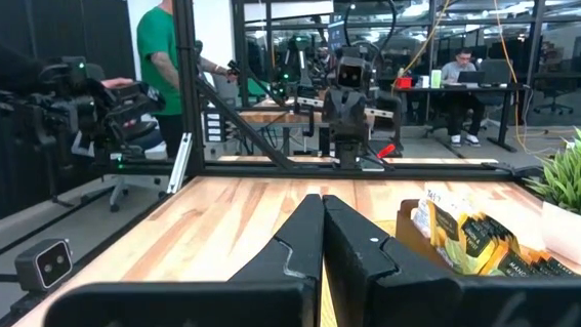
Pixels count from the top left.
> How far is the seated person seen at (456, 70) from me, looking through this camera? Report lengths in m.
approximately 4.194m
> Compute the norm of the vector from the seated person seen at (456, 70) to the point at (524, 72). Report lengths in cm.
approximately 92.7cm
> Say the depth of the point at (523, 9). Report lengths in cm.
approximately 404.1cm
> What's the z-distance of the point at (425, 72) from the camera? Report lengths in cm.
approximately 434.9cm
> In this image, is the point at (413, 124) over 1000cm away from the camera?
no
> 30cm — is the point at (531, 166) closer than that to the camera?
no
